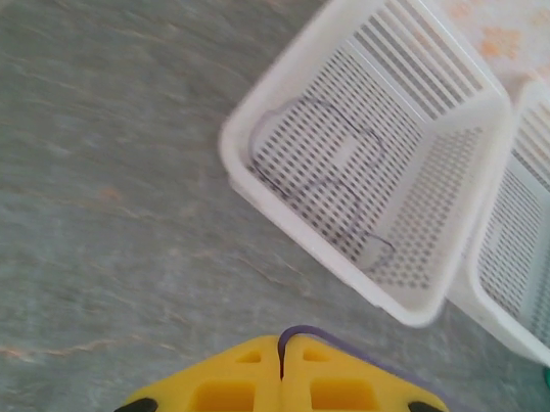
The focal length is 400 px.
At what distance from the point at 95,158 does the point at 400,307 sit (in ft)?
1.020

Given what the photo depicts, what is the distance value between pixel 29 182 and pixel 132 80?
5.50 inches

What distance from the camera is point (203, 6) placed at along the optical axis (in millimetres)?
459

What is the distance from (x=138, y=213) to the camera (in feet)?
1.247

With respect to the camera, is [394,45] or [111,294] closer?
[111,294]

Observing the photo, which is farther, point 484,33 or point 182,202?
point 484,33

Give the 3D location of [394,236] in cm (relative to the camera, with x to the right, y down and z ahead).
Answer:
(14.2, 3.7, 48.0)

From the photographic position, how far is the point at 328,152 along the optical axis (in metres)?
0.488

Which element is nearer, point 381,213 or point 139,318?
point 139,318

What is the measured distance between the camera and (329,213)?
0.469 metres

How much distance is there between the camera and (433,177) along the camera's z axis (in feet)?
1.666

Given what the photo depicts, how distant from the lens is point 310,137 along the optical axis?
0.482 metres

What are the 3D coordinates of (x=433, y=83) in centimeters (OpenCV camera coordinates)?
(21.2, -16.4, 53.4)

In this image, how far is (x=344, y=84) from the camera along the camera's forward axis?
20.54 inches

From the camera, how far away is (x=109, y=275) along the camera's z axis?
358 millimetres

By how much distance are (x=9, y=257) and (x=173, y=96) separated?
0.213 m

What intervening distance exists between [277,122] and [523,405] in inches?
20.43
